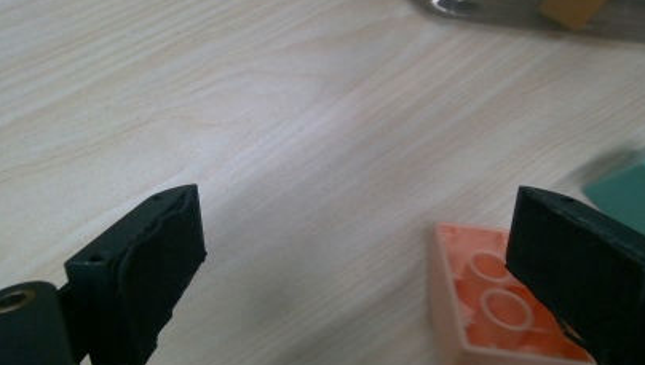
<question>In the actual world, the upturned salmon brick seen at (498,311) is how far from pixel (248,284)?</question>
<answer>8.1 cm</answer>
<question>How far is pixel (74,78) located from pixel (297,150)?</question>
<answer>10.9 cm</answer>
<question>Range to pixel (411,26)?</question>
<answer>16.0 cm</answer>
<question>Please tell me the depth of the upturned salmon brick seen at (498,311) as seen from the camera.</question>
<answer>9.1 cm</answer>
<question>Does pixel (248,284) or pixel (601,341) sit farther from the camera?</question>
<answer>pixel (248,284)</answer>
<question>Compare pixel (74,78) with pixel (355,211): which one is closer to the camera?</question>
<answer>pixel (355,211)</answer>
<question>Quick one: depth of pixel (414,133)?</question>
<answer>14.2 cm</answer>
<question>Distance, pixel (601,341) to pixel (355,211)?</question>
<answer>8.1 cm</answer>
